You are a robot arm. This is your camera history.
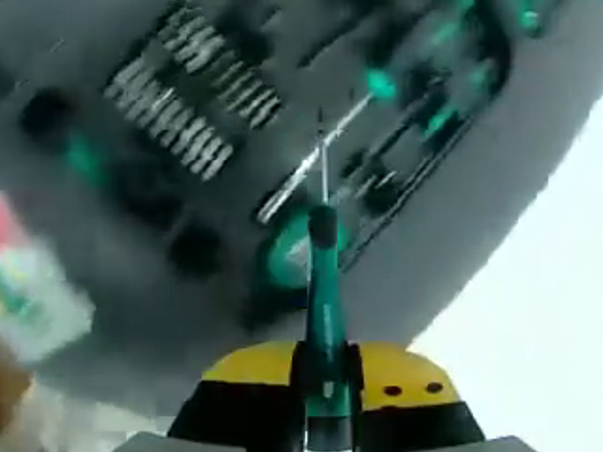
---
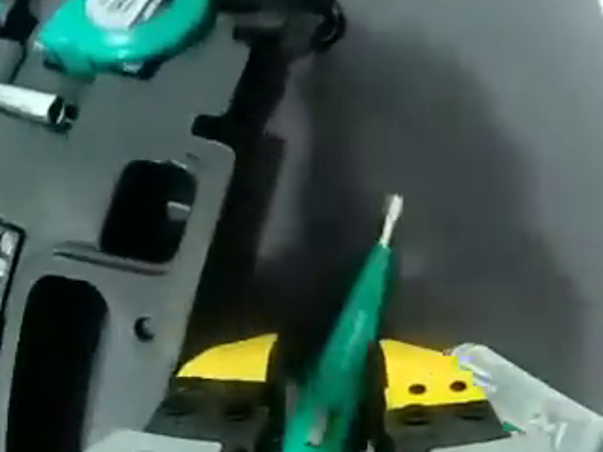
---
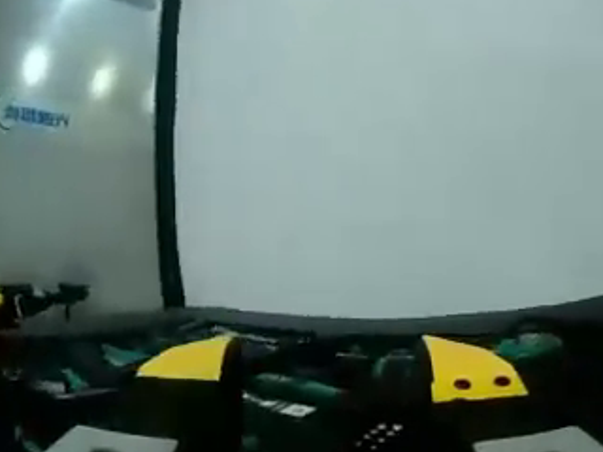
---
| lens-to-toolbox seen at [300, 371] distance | 34.8 centimeters |
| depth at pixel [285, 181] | 87.9 centimeters |
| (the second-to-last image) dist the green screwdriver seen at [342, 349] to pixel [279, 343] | 1.9 centimeters |
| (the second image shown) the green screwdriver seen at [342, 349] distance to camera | 10.5 centimeters |
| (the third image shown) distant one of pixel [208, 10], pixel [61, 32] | pixel [208, 10] |
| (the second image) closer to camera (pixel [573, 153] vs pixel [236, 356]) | pixel [236, 356] |
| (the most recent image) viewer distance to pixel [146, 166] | 118.1 centimeters |
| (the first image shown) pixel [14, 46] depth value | 13.7 centimeters |
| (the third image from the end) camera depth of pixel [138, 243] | 22.1 centimeters |
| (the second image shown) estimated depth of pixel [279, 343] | 11.4 centimeters |
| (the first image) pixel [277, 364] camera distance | 9.3 centimeters |
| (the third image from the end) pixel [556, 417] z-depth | 33.6 centimeters |
